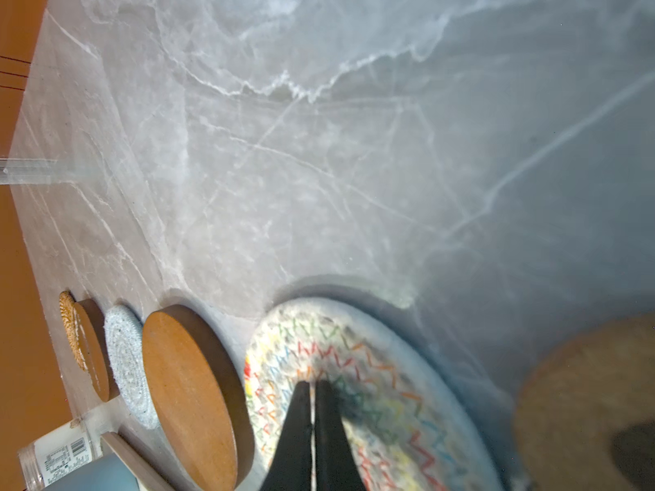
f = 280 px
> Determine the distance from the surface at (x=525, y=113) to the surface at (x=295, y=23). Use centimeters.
7.1
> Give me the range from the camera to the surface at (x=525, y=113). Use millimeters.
58
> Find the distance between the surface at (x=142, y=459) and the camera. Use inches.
11.1
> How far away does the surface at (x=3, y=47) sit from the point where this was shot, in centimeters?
28.4
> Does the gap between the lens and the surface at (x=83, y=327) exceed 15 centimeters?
yes
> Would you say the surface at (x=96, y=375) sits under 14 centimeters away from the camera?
no
